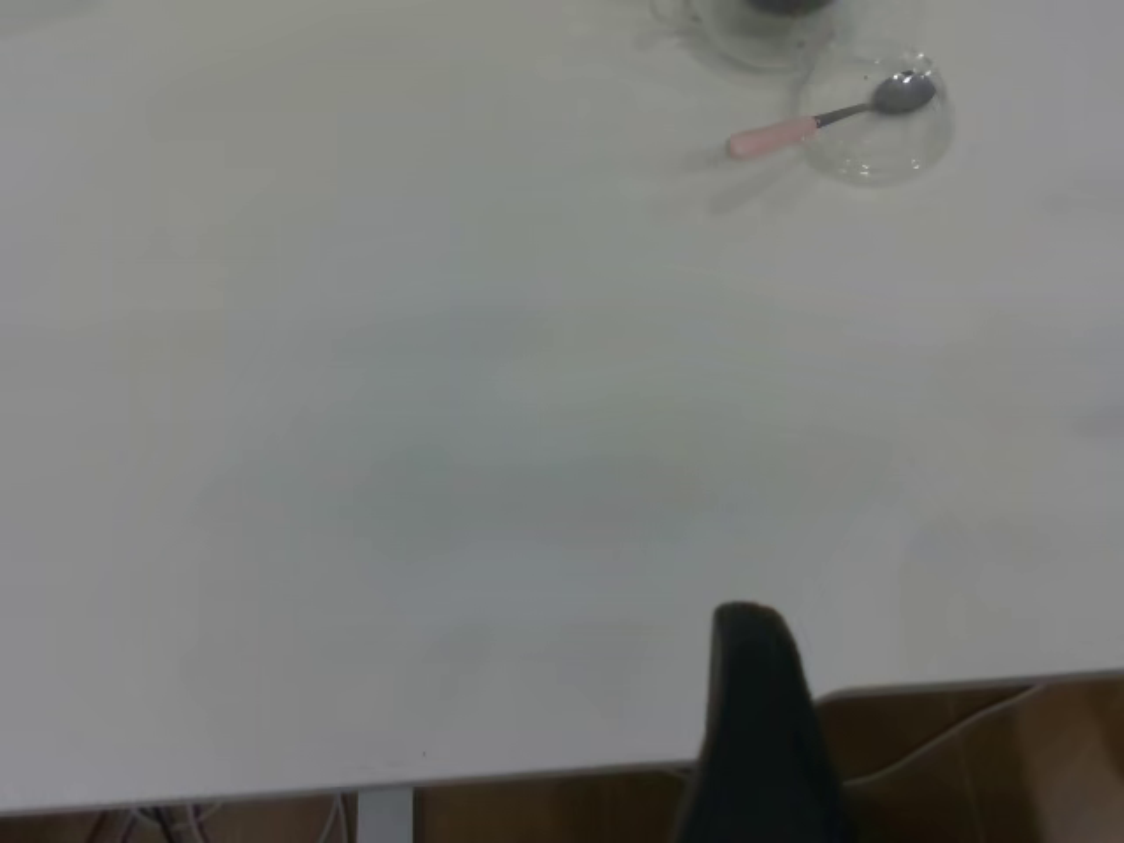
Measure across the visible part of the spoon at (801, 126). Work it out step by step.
Actual size ≈ 12.0 cm
Endpoints: (727, 151), (932, 83)
Size in the image = √((932 − 727)² + (151 − 83)²) = 216 px
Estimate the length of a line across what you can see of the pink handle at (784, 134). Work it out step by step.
Actual size ≈ 5.1 cm
Endpoints: (727, 149), (817, 126)
Size in the image = √((817 − 727)² + (149 − 126)²) = 93 px
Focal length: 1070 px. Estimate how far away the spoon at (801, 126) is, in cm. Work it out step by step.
Depth = focal length × actual size / size in the image = 1070 × 12.0 / 216 = 59.4 cm
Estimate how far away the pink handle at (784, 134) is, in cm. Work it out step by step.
Depth = focal length × actual size / size in the image = 1070 × 5.1 / 93 = 58.7 cm
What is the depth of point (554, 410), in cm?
51.7
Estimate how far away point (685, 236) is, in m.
0.56
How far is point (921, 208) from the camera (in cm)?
56.3
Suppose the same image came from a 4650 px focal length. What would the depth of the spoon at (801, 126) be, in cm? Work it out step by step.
Depth = focal length × actual size / size in the image = 4650 × 12.0 / 216 = 258.3 cm
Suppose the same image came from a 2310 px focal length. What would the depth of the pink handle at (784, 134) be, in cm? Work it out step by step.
Depth = focal length × actual size / size in the image = 2310 × 5.1 / 93 = 126.7 cm
